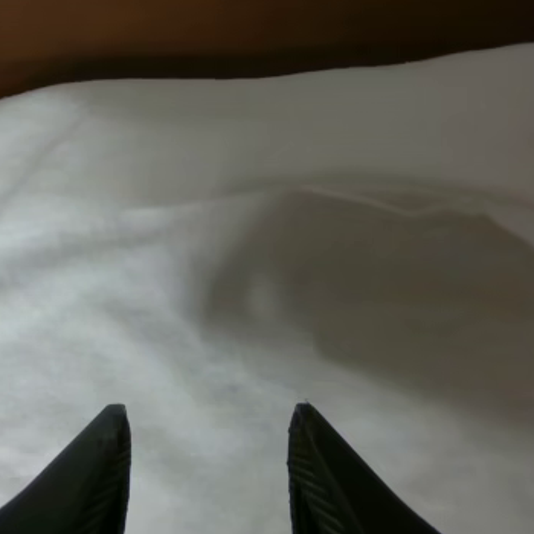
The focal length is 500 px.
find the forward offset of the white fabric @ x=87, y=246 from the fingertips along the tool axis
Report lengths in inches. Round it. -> The white fabric @ x=87, y=246: 2 inches.
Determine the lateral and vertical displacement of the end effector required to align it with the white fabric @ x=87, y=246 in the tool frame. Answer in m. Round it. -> Move 0.03 meters to the left and 0.02 meters up.
